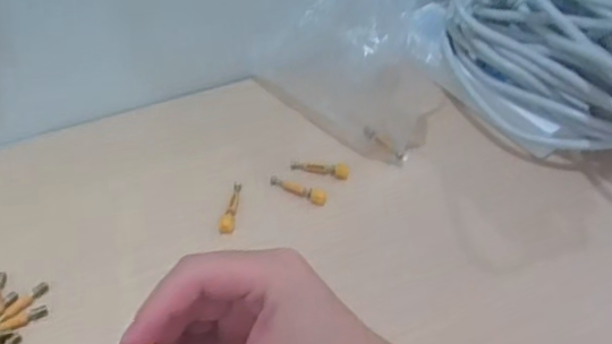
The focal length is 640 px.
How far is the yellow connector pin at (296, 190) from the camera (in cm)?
46.5
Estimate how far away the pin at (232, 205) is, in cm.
45.4
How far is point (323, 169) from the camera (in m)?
0.476
